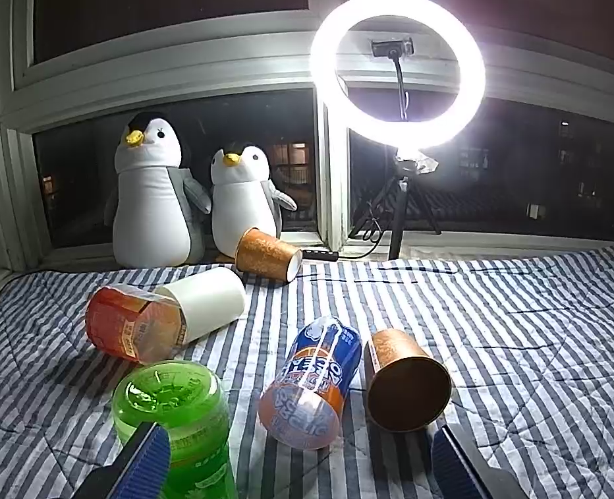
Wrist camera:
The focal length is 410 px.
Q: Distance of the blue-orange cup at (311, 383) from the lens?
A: The blue-orange cup at (311, 383) appears at a camera distance of 29.6 centimeters.
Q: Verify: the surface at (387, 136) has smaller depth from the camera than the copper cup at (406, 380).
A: No.
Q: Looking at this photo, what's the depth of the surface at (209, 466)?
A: Judging by eye, the surface at (209, 466) is 19.5 centimeters from the camera.
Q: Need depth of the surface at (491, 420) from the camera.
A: The distance between the camera and the surface at (491, 420) comes out to 32.0 centimeters.
